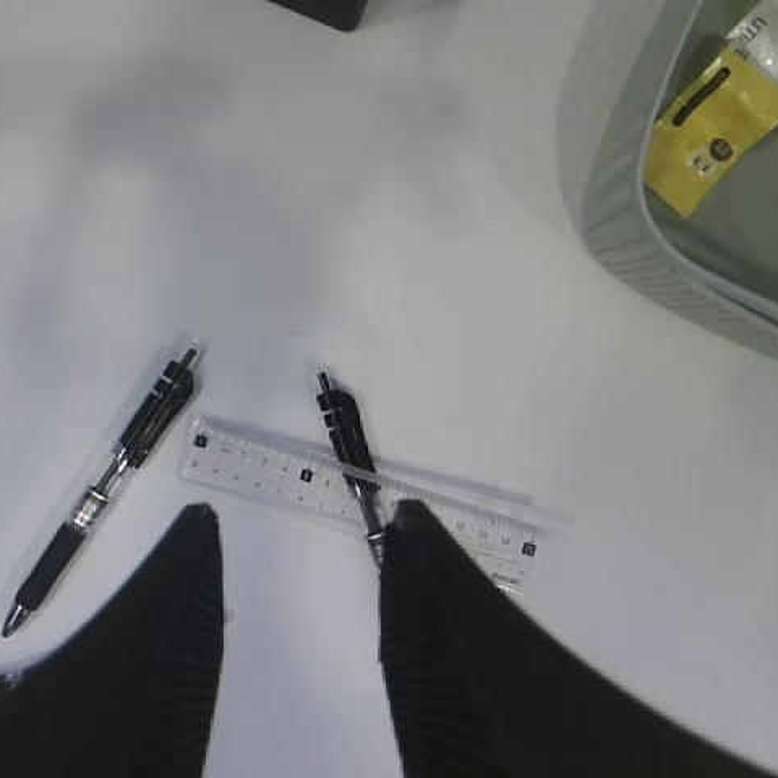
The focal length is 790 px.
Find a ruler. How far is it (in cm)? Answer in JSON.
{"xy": [265, 469], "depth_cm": 35.6}
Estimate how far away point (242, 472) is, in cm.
35.7
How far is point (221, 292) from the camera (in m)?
0.360
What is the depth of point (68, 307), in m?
0.359
